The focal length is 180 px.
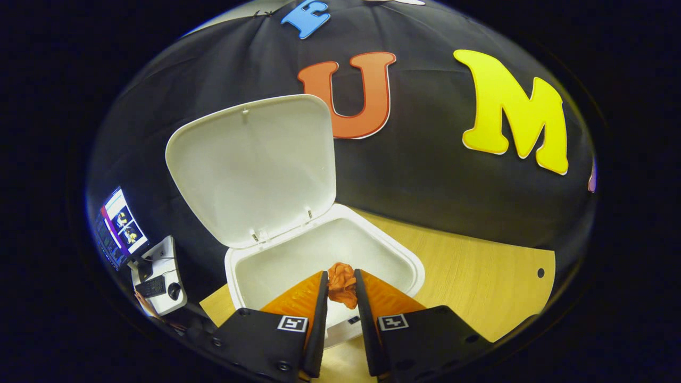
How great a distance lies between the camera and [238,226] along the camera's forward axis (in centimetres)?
18.8

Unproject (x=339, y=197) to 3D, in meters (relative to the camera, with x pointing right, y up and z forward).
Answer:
(-0.009, -0.007, 0.657)

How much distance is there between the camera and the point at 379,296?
97 millimetres

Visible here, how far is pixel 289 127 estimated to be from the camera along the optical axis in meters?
0.174

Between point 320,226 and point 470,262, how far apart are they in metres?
0.491

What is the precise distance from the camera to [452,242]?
1.551ft

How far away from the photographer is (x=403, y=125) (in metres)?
0.371

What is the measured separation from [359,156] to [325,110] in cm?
30.9

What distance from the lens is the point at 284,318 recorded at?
6.4cm

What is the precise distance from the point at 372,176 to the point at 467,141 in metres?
0.297

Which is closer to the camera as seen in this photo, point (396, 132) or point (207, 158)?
point (207, 158)

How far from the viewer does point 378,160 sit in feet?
1.522

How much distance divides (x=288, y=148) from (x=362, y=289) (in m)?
0.178

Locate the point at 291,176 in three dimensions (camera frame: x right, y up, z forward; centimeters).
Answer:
(-6.2, 2.7, 20.3)

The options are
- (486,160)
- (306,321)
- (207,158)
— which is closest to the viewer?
(306,321)

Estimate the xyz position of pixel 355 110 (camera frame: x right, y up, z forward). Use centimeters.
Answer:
(3.7, 26.7, 41.9)

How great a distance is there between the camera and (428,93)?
0.293 metres

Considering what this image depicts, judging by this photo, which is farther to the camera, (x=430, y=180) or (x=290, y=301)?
(x=430, y=180)

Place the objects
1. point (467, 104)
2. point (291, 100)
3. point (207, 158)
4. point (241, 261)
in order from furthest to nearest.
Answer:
point (467, 104) > point (241, 261) > point (291, 100) > point (207, 158)

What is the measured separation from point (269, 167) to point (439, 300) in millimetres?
498

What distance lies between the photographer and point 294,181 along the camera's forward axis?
0.209 metres

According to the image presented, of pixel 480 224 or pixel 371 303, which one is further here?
pixel 480 224

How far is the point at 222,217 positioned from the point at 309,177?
0.128m
